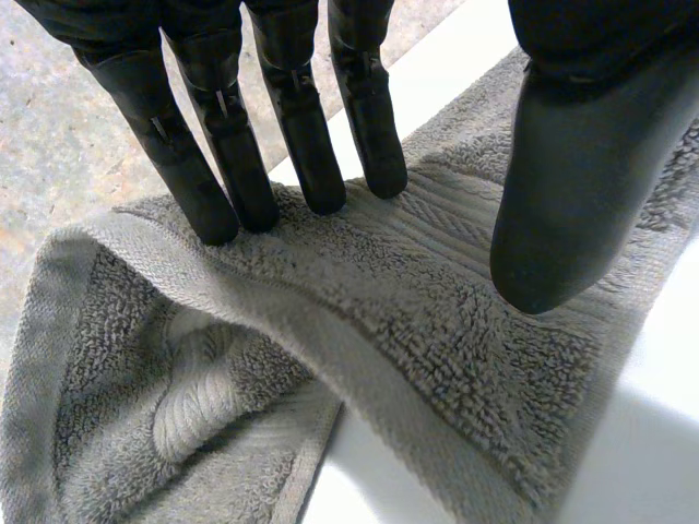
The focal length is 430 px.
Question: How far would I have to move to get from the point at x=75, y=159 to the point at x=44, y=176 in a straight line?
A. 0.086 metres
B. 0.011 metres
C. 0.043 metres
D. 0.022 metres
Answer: C

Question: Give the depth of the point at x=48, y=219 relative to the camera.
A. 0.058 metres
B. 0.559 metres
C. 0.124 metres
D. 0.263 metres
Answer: B

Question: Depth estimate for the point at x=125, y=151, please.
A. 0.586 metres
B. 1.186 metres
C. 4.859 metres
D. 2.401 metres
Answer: A

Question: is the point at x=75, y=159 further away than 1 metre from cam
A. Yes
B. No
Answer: B

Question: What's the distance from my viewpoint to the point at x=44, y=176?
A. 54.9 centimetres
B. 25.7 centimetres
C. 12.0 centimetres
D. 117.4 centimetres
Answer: A

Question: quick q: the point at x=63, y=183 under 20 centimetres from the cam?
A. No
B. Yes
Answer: A

